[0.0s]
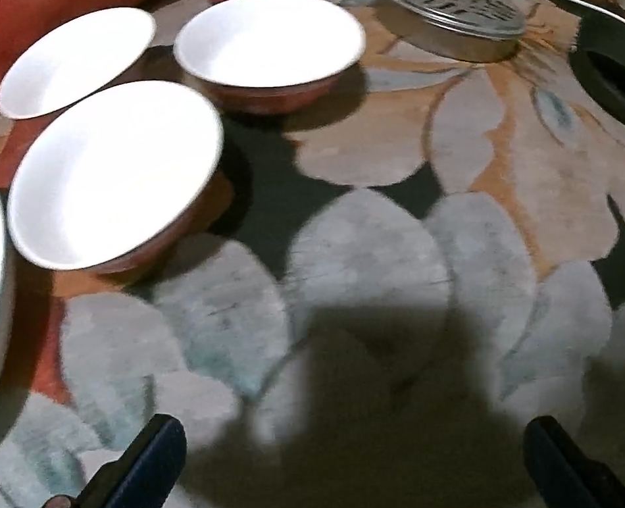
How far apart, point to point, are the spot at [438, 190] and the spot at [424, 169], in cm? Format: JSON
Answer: {"estimate_cm": 1.7}
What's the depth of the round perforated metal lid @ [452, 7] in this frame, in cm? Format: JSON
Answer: {"estimate_cm": 27.2}
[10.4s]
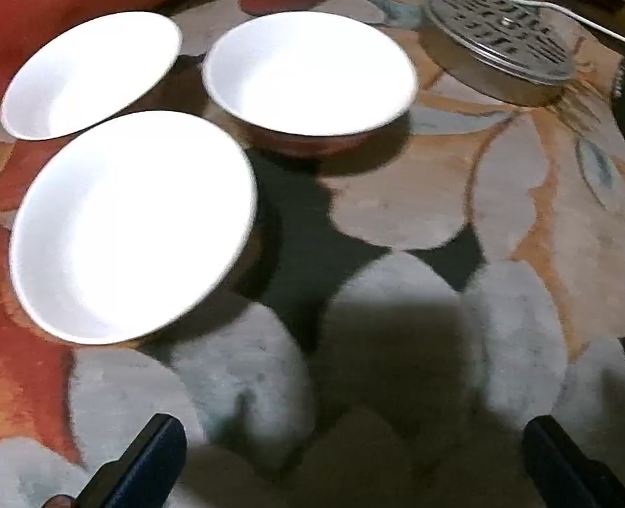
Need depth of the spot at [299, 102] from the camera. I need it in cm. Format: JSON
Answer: {"estimate_cm": 22.9}
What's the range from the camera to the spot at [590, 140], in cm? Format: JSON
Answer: {"estimate_cm": 26.9}
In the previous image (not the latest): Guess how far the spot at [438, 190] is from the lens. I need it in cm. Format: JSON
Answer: {"estimate_cm": 22.6}
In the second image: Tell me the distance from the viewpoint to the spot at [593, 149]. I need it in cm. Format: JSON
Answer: {"estimate_cm": 26.4}
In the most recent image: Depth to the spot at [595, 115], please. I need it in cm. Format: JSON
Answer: {"estimate_cm": 28.6}
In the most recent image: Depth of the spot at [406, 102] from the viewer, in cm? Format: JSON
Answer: {"estimate_cm": 18.9}
